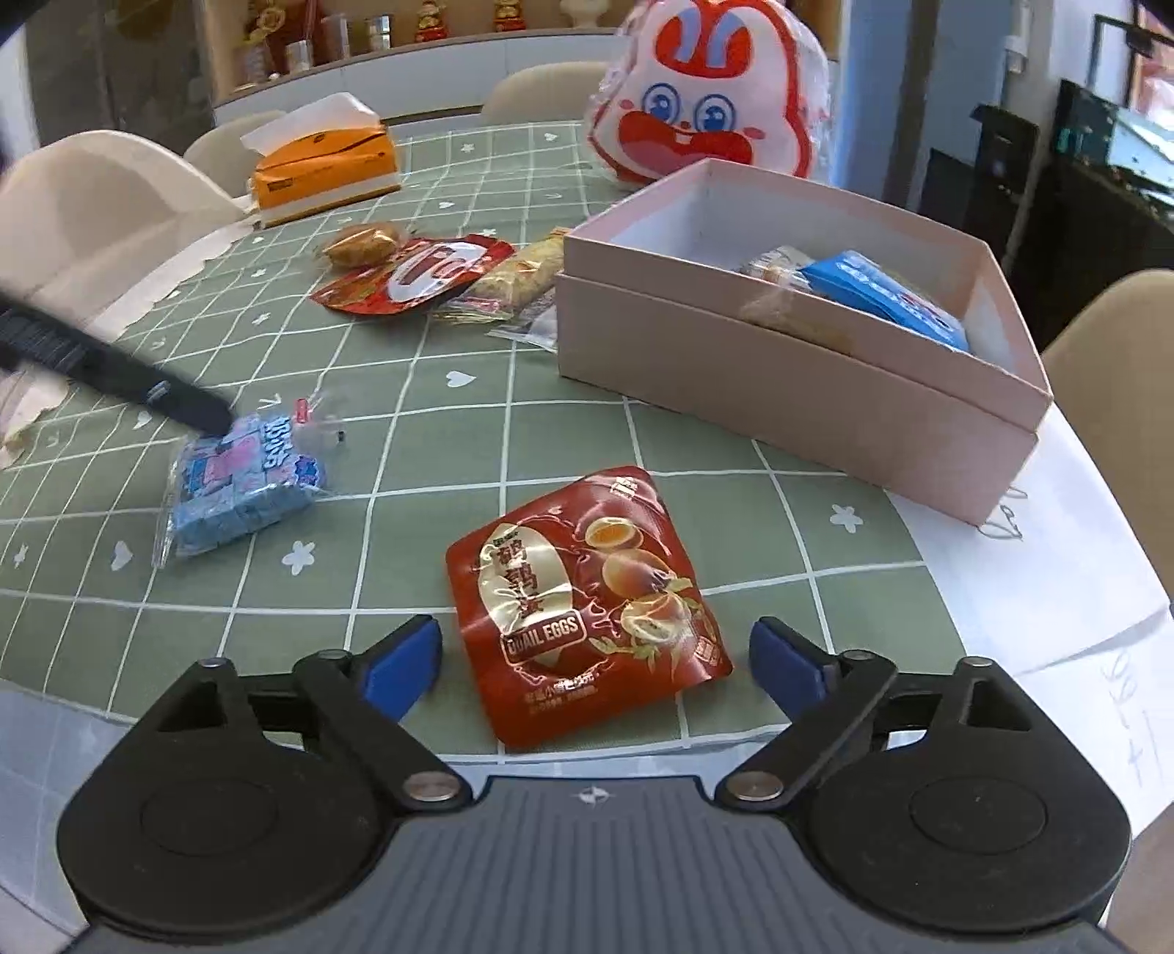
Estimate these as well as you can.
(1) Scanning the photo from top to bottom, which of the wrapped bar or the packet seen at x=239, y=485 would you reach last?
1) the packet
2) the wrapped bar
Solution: 1
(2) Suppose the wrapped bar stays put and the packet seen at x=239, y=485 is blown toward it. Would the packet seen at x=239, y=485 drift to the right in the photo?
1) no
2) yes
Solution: 2
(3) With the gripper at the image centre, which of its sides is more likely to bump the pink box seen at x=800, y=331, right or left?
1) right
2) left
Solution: 1
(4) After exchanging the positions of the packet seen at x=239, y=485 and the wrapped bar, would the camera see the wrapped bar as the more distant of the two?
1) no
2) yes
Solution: 1
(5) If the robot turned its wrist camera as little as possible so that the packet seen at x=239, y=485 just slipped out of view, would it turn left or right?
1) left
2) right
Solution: 2
